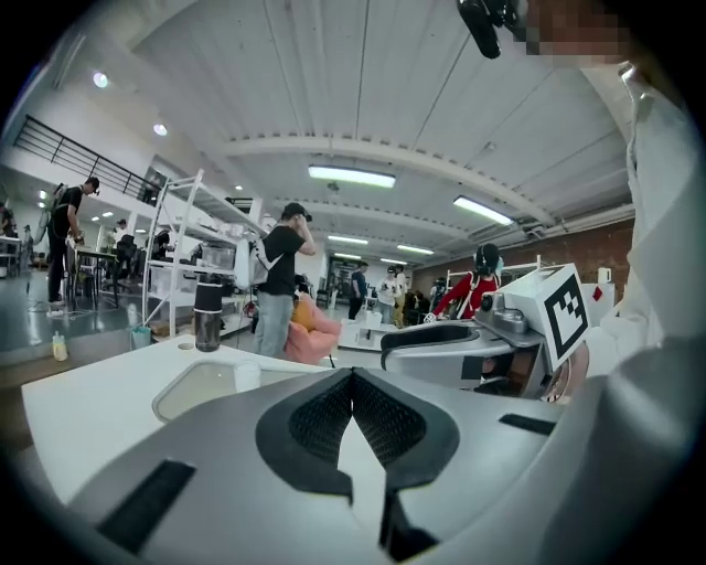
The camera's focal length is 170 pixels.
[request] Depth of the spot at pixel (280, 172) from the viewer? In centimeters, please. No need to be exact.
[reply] About 259 centimeters from the camera.
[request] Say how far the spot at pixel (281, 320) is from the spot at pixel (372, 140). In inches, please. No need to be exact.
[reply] I get 93 inches.
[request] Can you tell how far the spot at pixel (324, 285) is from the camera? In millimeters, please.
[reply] It's roughly 4824 millimeters from the lens.
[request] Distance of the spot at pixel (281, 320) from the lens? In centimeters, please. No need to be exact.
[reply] About 131 centimeters from the camera.
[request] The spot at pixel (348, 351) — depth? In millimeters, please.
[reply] I'd say 2607 millimeters.
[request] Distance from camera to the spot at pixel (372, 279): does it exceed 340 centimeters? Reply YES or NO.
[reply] YES
